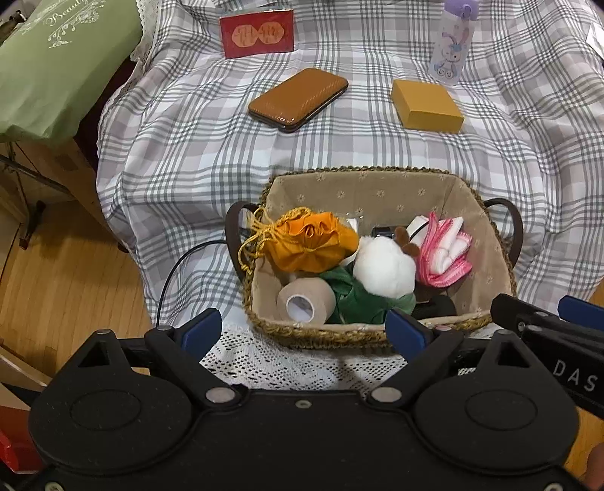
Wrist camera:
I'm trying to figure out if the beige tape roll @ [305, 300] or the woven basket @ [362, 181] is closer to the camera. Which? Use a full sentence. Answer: Between the beige tape roll @ [305, 300] and the woven basket @ [362, 181], the one more in the foreground is the beige tape roll.
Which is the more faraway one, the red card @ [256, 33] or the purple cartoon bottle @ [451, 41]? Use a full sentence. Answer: Depth comparison of the red card @ [256, 33] and the purple cartoon bottle @ [451, 41]: the farther is the red card.
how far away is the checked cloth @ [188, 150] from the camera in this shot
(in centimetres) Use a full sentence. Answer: Relative to the camera, the checked cloth @ [188, 150] sits at a depth of 33.1 centimetres.
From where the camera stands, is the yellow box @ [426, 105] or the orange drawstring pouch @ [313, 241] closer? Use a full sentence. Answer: Of the two, the yellow box @ [426, 105] and the orange drawstring pouch @ [313, 241], the one nearest the camera is the orange drawstring pouch.
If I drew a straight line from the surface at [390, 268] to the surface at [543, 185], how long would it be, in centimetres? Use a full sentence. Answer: The surface at [390, 268] and the surface at [543, 185] are 28.7 centimetres apart.
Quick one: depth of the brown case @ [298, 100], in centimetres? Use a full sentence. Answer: The z-distance from the camera to the brown case @ [298, 100] is 33.9 centimetres.
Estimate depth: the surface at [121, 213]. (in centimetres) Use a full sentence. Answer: In camera coordinates, the surface at [121, 213] has a depth of 31.4 centimetres.
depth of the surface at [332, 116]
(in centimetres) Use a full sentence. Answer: From where the picture was taken, the surface at [332, 116] is about 34.4 centimetres away.
